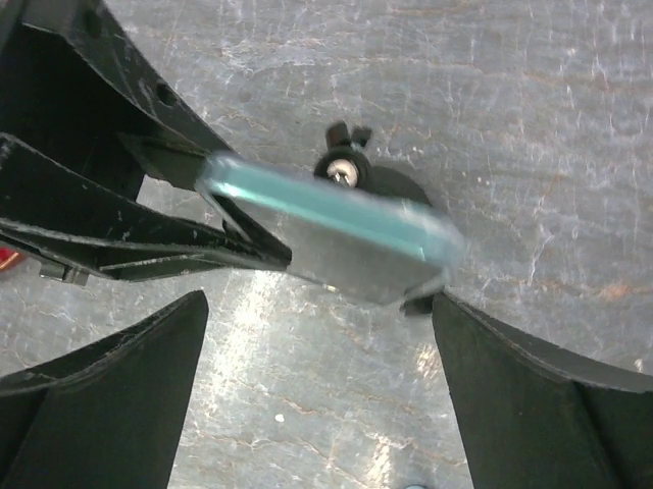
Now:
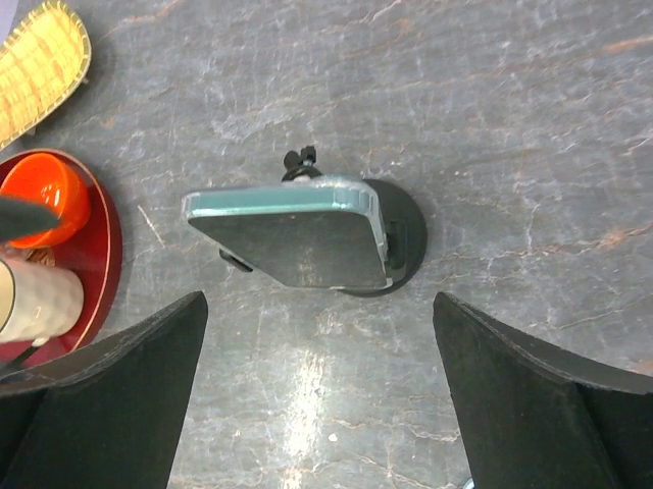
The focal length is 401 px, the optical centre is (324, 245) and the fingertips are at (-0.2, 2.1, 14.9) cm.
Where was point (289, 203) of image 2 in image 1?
[356, 224]
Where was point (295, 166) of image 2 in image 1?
[340, 145]
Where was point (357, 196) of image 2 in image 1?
[446, 245]
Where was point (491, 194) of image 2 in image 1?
[508, 211]
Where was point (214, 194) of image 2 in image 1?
[258, 172]
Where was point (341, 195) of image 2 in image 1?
[429, 240]
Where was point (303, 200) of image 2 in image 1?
[376, 227]
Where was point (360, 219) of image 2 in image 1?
[434, 266]
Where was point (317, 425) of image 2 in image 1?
[266, 402]
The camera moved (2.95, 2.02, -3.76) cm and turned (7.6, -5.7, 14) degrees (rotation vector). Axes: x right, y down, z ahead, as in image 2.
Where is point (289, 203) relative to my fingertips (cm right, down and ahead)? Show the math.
Same point in image 1: (356, 224)
Lens distortion: small
Without the rotation = (356, 224) rotated by (-7.6, 5.7, -14) degrees = (397, 265)
Disparity in x = 397 − 289 = 108 px
Pixels from centre = 397 − 324 = 73 px
Depth = (focal length × move right − pixels from centre × move ahead) / disparity = (401 × 2.95 − 73 × (-3.76)) / 108 = (1182.95 − (-274.48)) / 108 = 1457.43 / 108 = 13.5 cm
Right of the camera = (x − centre x) × depth / focal length = (289 − 324) × 13.5 / 401 = -1.2 cm
Down from the camera = (y − centre y) × depth / focal length = (203 − 245) × 13.5 / 401 = -1.4 cm
From the fingertips = (right, down, depth) − fingertips = (-1.2, -1.4, 13.5) − (-0.2, 2.1, 14.9) = (-1.0, -3.5, -1.4) cm
Is that point where the fingertips would close? no
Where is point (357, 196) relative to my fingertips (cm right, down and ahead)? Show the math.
Same point in image 1: (446, 245)
Lens distortion: small
Without the rotation = (446, 245) rotated by (-7.6, 5.7, -14) degrees = (494, 263)
Disparity in x = 494 − 357 = 137 px
Pixels from centre = 494 − 324 = 170 px
Depth = (focal length × move right − pixels from centre × move ahead) / disparity = (401 × 2.95 − 170 × (-3.76)) / 137 = (1182.95 − (-639.2)) / 137 = 1822.15 / 137 = 13.3 cm
Right of the camera = (x − centre x) × depth / focal length = (357 − 324) × 13.3 / 401 = 1.1 cm
Down from the camera = (y − centre y) × depth / focal length = (196 − 245) × 13.3 / 401 = -1.6 cm
From the fingertips = (right, down, depth) − fingertips = (1.1, -1.6, 13.3) − (-0.2, 2.1, 14.9) = (1.3, -3.7, -1.6) cm
Is that point where the fingertips would close? no
